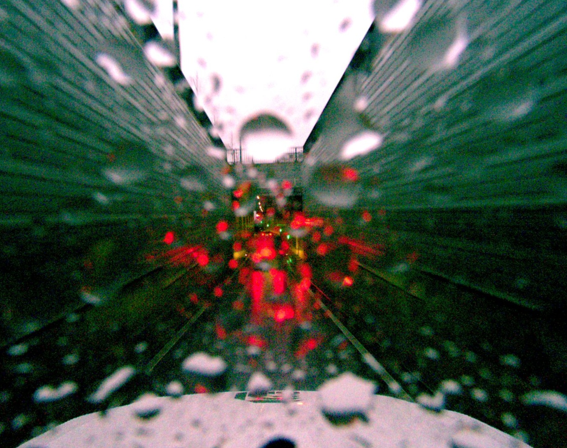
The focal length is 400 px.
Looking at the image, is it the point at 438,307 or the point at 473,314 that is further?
the point at 438,307

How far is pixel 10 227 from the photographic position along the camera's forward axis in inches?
134

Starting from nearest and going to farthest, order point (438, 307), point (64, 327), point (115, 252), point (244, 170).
point (64, 327)
point (115, 252)
point (438, 307)
point (244, 170)

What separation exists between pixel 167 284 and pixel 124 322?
282 cm

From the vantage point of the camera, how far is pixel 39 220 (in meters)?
3.84

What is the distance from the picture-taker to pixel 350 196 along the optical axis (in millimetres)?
12088

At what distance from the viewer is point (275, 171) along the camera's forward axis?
27.7 metres

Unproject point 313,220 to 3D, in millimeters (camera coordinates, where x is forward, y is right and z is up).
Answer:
(21262, 1528, 150)

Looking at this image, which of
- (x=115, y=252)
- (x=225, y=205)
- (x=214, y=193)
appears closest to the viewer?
(x=115, y=252)

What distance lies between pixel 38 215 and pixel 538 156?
487 centimetres

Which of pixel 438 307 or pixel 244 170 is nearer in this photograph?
pixel 438 307

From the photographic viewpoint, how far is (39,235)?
3856 millimetres

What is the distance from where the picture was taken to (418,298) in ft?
23.2

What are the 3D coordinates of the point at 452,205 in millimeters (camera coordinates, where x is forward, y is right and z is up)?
(5685, 2311, 244)

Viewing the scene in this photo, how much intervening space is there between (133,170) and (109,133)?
41.3 inches

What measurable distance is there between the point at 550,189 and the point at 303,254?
24.7 metres

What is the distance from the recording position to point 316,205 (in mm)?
19896

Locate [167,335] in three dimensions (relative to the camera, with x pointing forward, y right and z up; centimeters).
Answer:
(658, -198, -187)

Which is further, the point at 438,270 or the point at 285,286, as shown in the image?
the point at 285,286

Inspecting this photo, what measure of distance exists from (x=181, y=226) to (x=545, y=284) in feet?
27.9

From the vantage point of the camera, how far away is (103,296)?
17.6 feet

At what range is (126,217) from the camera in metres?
6.31

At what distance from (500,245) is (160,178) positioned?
658cm
